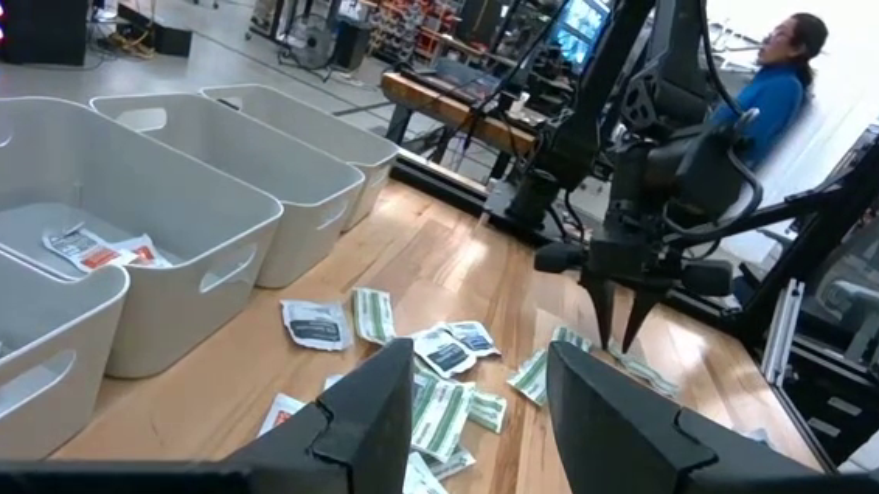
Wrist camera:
fingers -> the bin located at 45,168: lateral, vertical, depth? I need it in inches. Answer: left by 11.5 / up by 0.4 / forward by 10.5
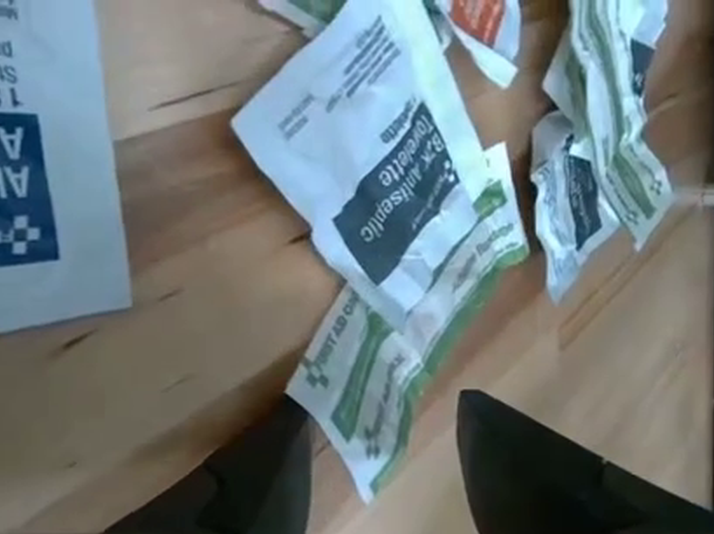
fingers -> the green-and-white strip packet located at 369,367: lateral, vertical, depth? I need it in inches. Answer: left by 0.2 / up by 0.2 / forward by 0.5
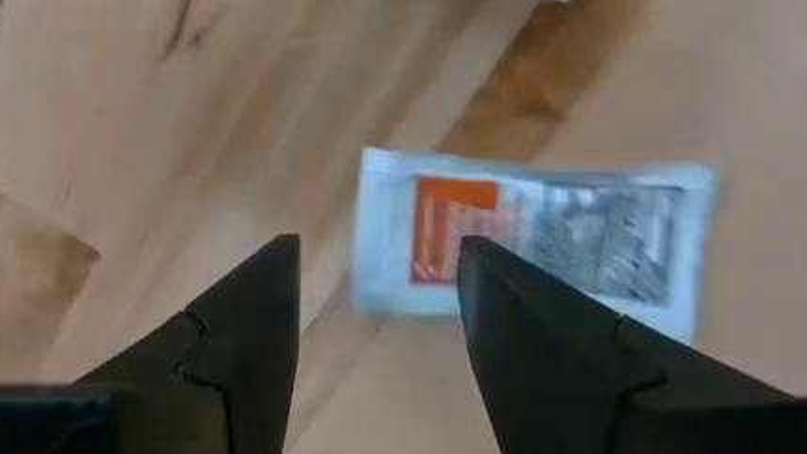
fingers -> the white packet located at 604,225: lateral, vertical, depth? I need it in inches. Answer: right by 1.7 / up by 0.2 / forward by 0.3
